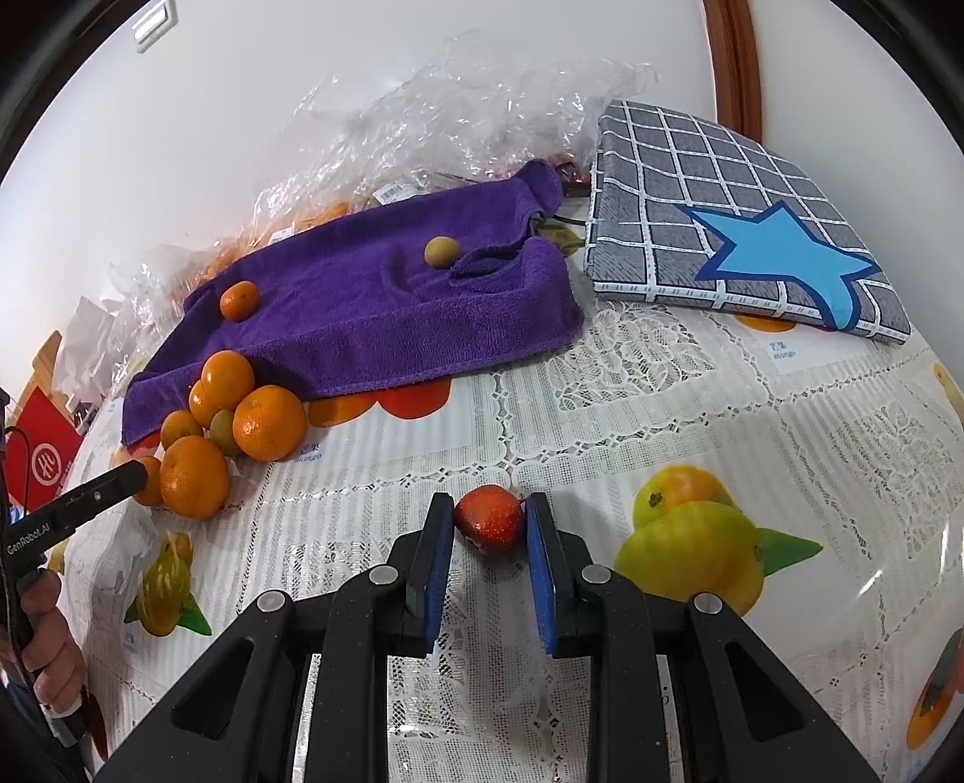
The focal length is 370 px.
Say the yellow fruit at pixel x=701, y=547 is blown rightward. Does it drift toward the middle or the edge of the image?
the edge
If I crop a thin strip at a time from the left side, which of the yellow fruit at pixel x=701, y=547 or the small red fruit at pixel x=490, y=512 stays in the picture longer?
the yellow fruit
